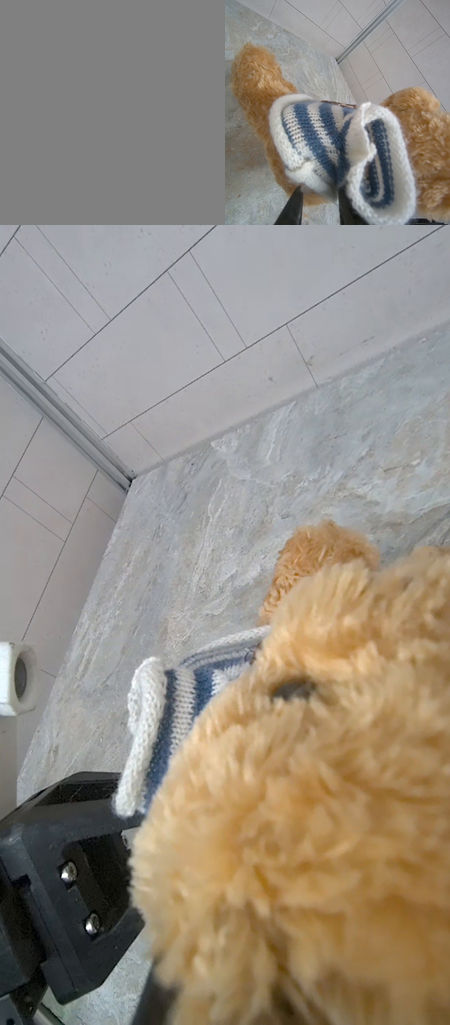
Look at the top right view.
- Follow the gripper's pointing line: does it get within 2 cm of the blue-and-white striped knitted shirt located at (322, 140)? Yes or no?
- no
